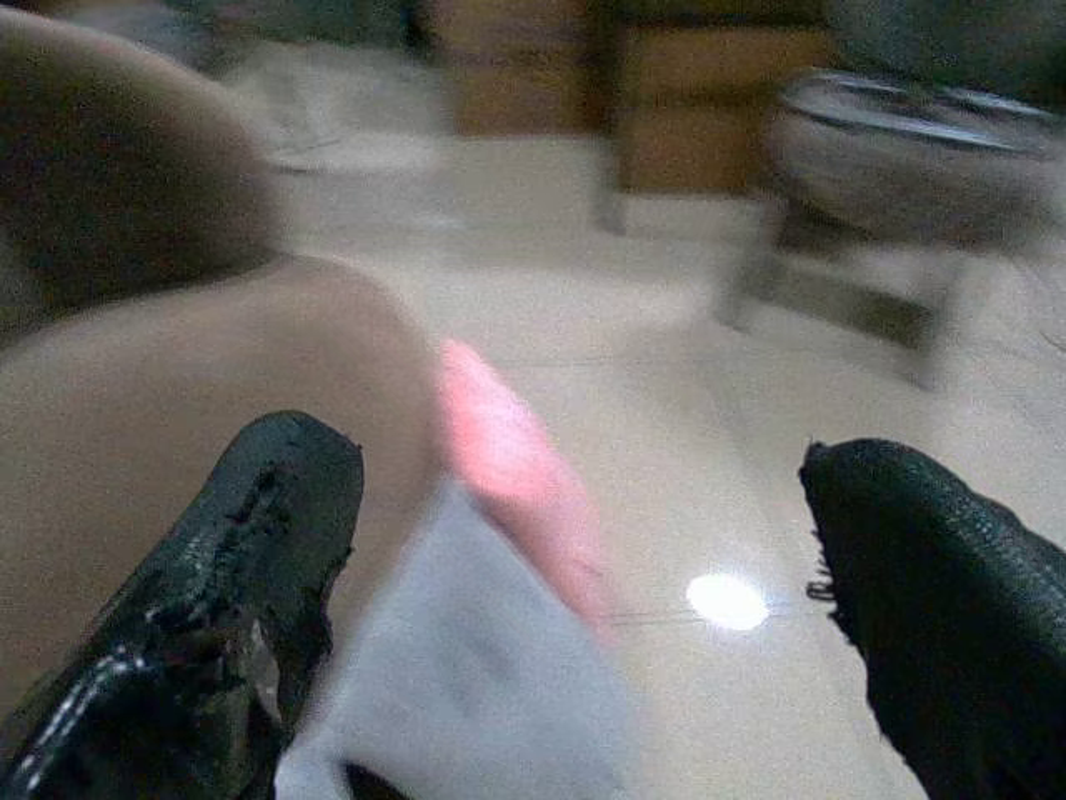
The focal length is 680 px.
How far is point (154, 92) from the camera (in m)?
0.767
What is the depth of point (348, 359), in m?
0.723
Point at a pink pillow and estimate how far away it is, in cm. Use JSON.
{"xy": [507, 474], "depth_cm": 66.7}
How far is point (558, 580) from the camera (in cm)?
75.0
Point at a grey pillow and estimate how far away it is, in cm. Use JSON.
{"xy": [467, 684], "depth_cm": 54.9}
